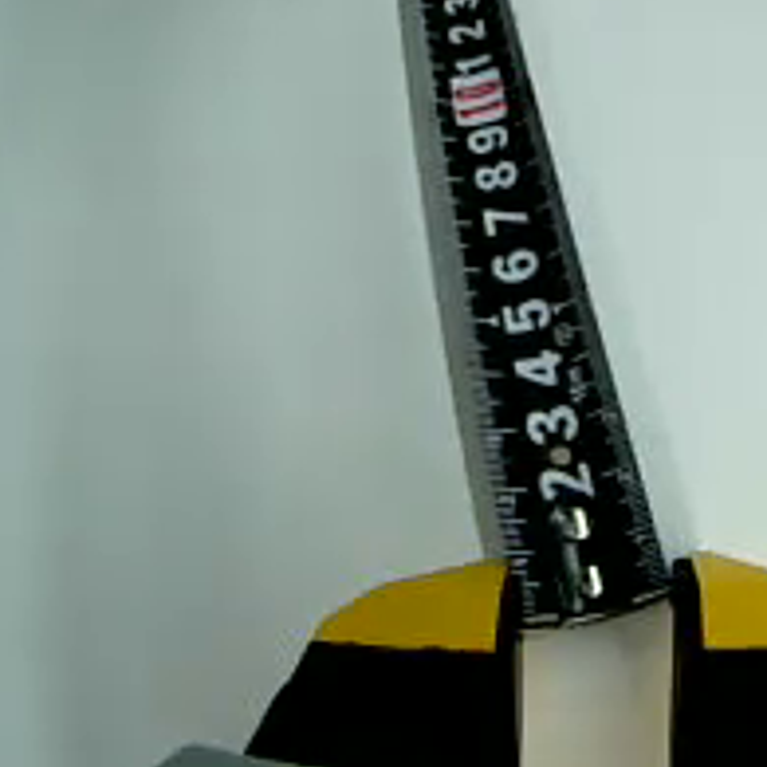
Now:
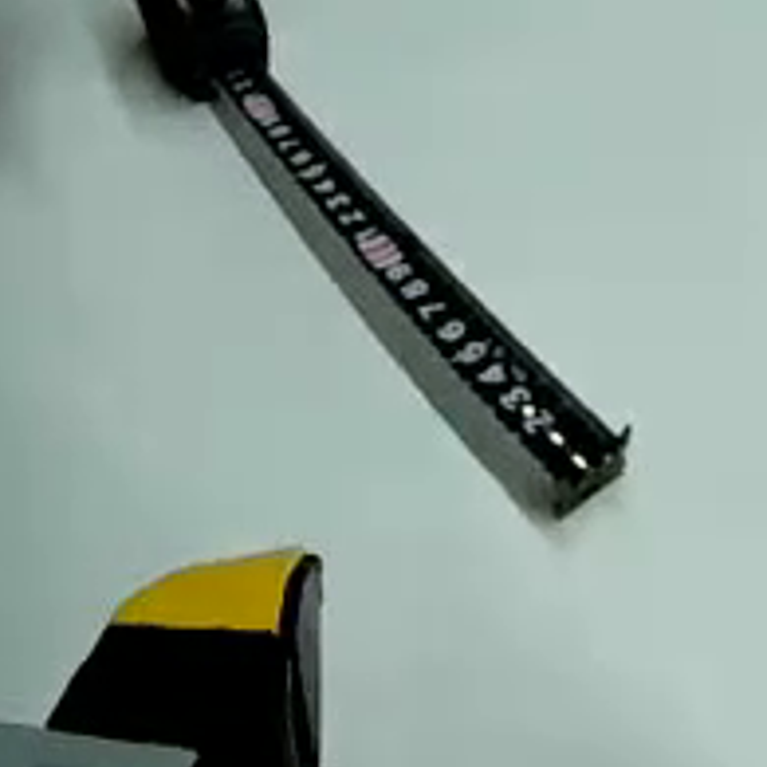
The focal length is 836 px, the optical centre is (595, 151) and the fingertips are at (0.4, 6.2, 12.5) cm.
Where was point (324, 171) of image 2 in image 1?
out of view
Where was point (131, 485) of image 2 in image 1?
[89, 352]
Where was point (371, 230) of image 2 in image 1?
[483, 58]
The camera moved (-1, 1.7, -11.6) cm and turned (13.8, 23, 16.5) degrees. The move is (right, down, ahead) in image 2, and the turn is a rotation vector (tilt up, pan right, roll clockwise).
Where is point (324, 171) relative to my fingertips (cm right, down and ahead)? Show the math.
Match in image 1: out of view, so can't triangulate
Depth ≈ 28.5 cm
Right of the camera ≈ -9.6 cm
Down from the camera ≈ 0.7 cm
Offset = (right, down, depth) - fingertips = (-9.6, 0.7, 28.5) - (0.4, 6.2, 12.5) = (-10.0, -5.5, 16.0) cm
Is that point where the fingertips would close? no
